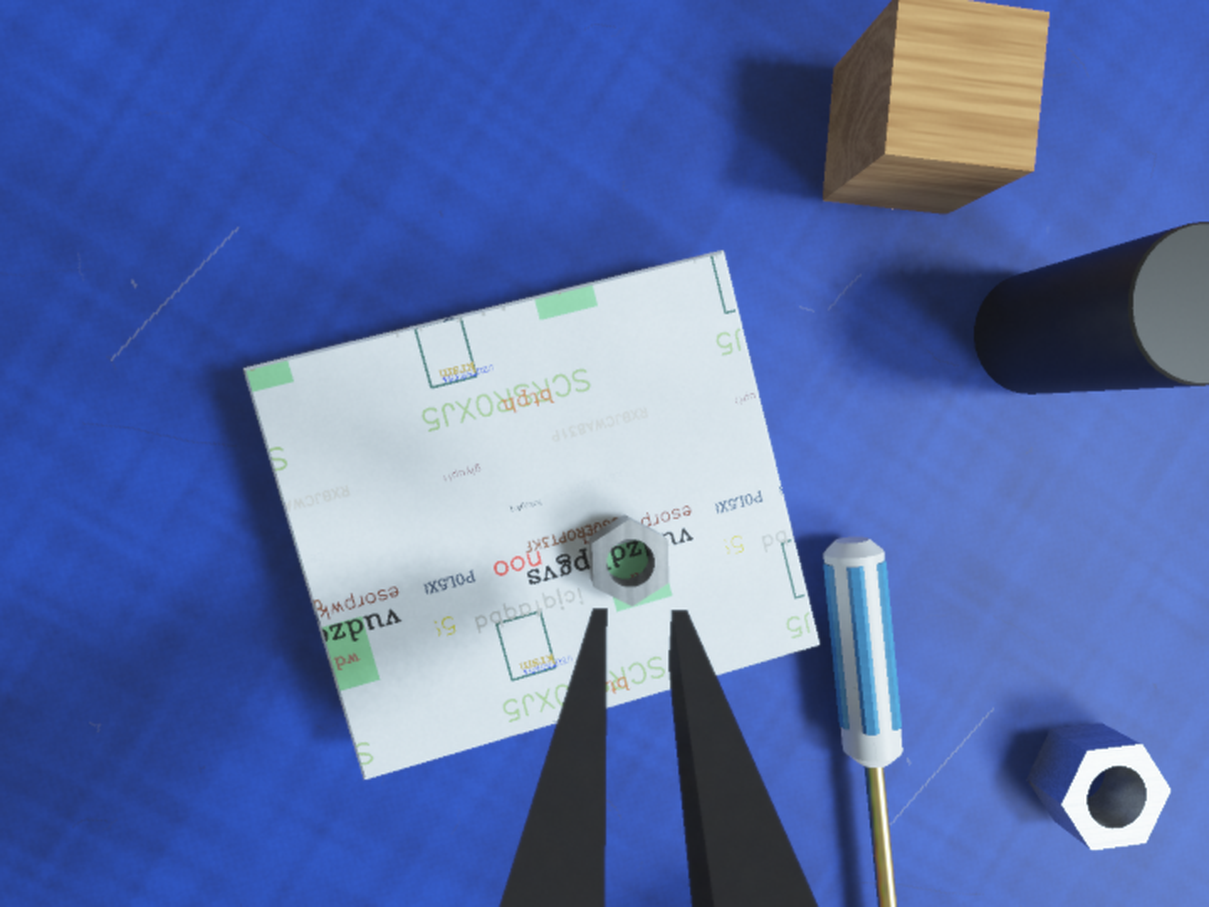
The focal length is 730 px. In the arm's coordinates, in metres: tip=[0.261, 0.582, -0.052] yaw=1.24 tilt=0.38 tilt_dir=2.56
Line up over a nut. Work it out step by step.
Nut: at (640, 581)
Going straight down, the gripper lands at: (619, 595)
Error right in the picture ≈ 0.004 m
Error up in the picture ≈ 0.003 m
Picture right, in the arm's axes = (cos(yaw), sin(yaw)) = (cos(1.24), sin(1.24)) = (0.325, 0.946)
Picture up, in the arm's axes = (-sin(yaw), cos(yaw)) = (-0.946, 0.325)
Move = error right × picture right + error up × picture up = 0.004 × (0.325, 0.946) + 0.003 × (-0.946, 0.325) = (-0.002, 0.005) m
Goal = tip + move = (0.261, 0.582) + (-0.002, 0.005) = (0.259, 0.587) m
Length of the move = √((-0.002)² + 0.005²) = 0.005 m
Lined up to begin with (within 0.02 m)? 0.005 < 0.02, so yes
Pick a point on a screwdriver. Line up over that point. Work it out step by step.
Screwdriver: at (865, 682)
Going straight down, the gripper lands at: (619, 595)
Error right in the picture ≈ 0.062 m
Error up in the picture ≈ -0.025 m
Picture right, in the arm's axes = (cos(yaw), sin(yaw)) = (cos(1.24), sin(1.24)) = (0.325, 0.946)
Picture up, in the arm's axes = (-sin(yaw), cos(yaw)) = (-0.946, 0.325)
Move = error right × picture right + error up × picture up = 0.062 × (0.325, 0.946) + (-0.025) × (-0.946, 0.325) = (0.044, 0.051) m
Goal = tip + move = (0.261, 0.582) + (0.044, 0.051) = (0.305, 0.633) m
Length of the move = √(0.044² + 0.051²) = 0.067 m
Lined up to begin with (within 0.02 m)? 0.067 ≥ 0.02, so no
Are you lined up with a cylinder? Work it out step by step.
Cylinder: at (1104, 319)
Going straight down, the gripper lands at: (619, 595)
Error right in the picture ≈ 0.094 m
Error up in the picture ≈ 0.059 m
Picture right, in the arm's axes = (cos(yaw), sin(yaw)) = (cos(1.24), sin(1.24)) = (0.325, 0.946)
Picture up, in the arm's axes = (-sin(yaw), cos(yaw)) = (-0.946, 0.325)
Move = error right × picture right + error up × picture up = 0.094 × (0.325, 0.946) + 0.059 × (-0.946, 0.325) = (-0.025, 0.108) m
Goal = tip + move = (0.261, 0.582) + (-0.025, 0.108) = (0.236, 0.690) m
Length of the move = √((-0.025)² + 0.108²) = 0.111 m
Lined up (within 0.02 m)? 0.111 ≥ 0.02, so no
